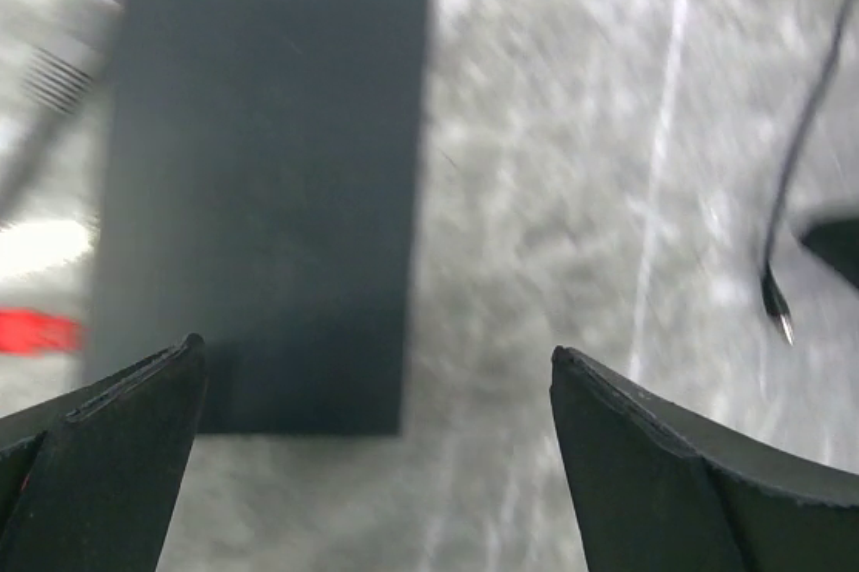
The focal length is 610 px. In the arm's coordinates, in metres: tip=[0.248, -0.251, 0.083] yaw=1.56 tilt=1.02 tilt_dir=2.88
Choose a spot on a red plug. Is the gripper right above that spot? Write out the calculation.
Red plug: pixel (6, 329)
Going straight down, the gripper lands at: (328, 352)
Gap right in the image ~ -0.091 m
Gap up in the image ~ 0.006 m
Image right, in the arm's axes = (cos(yaw), sin(yaw)) = (cos(1.56), sin(1.56)) = (0.011, 1.000)
Image up, in the arm's axes = (-sin(yaw), cos(yaw)) = (-1.000, 0.011)
Move = gap right * image right + gap up * image up = -0.091 * (0.011, 1.000) + 0.006 * (-1.000, 0.011) = (-0.007, -0.091) m
New position = tip + move = (0.248, -0.251) + (-0.007, -0.091) = (0.241, -0.342) m
Length of the move = sqrt((-0.007)**2 + (-0.091)**2) = 0.091 m
Lined up (within 0.02 m)? 0.091 >= 0.02, so no
